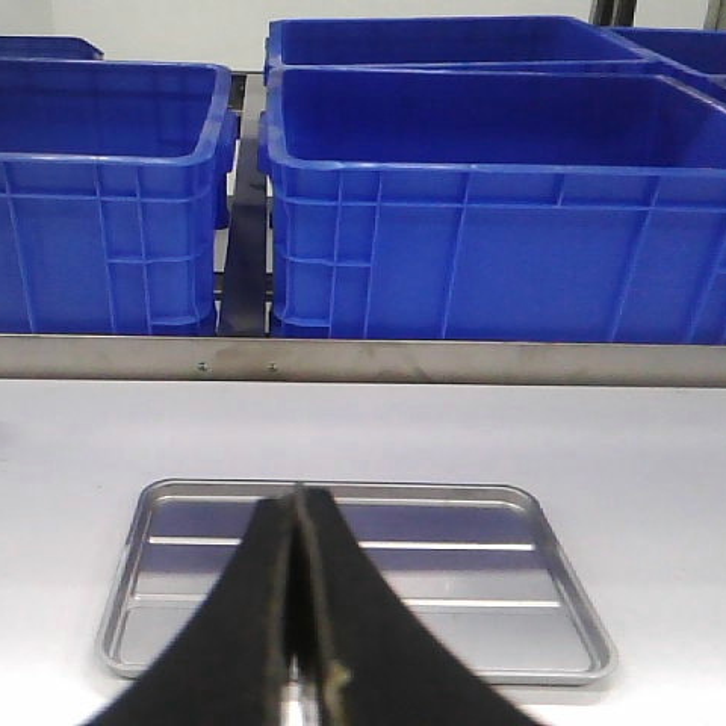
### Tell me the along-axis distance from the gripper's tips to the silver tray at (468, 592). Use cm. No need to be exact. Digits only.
21

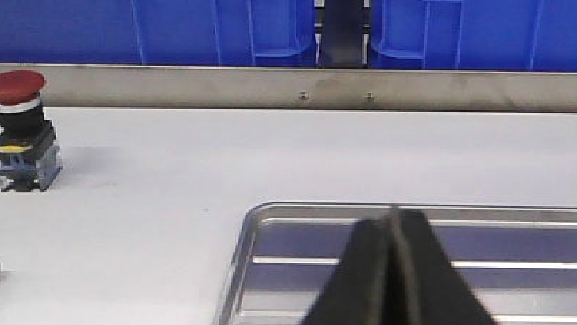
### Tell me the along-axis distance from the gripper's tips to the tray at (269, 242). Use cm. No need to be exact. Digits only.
27

